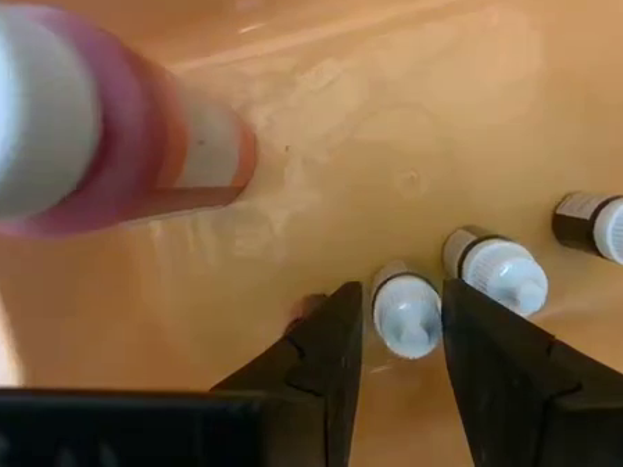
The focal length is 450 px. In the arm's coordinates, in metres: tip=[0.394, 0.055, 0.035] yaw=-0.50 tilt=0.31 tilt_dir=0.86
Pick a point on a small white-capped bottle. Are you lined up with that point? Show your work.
Small white-capped bottle: pixel (405, 295)
Where the gripper would land: (388, 300)
Gap right in the picture ≈ 0.002 m
Gap up in the picture ≈ 0.003 m
Picture right, in the arm's axes = (cos(yaw), sin(yaw)) = (cos(-0.50), sin(-0.50)) = (0.878, -0.479)
Picture up, in the arm's axes = (-sin(yaw), cos(yaw)) = (0.479, 0.878)
Move = gap right × picture right + gap up × picture up = 0.002 × (0.878, -0.479) + 0.003 × (0.479, 0.878) = (0.003, 0.002) m
New position = tip + move = (0.394, 0.055) + (0.003, 0.002) = (0.397, 0.057) m
Distance to move = √(0.003² + 0.002²) = 0.004 m
Lined up (within 0.02 m)? 0.004 < 0.02, so yes
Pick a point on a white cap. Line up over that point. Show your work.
White cap: pixel (7, 164)
Where the gripper would land: (388, 300)
Gap right in the picture ≈ -0.049 m
Gap up in the picture ≈ 0.028 m
Picture right, in the arm's axes = (cos(yaw), sin(yaw)) = (cos(-0.50), sin(-0.50)) = (0.878, -0.479)
Picture up, in the arm's axes = (-sin(yaw), cos(yaw)) = (0.479, 0.878)
Move = gap right × picture right + gap up × picture up = -0.049 × (0.878, -0.479) + 0.028 × (0.479, 0.878) = (-0.030, 0.048) m
New position = tip + move = (0.394, 0.055) + (-0.030, 0.048) = (0.364, 0.103) m
Distance to move = √((-0.030)² + 0.048²) = 0.057 m
Lined up before the move (within 0.02 m)? 0.057 ≥ 0.02, so no
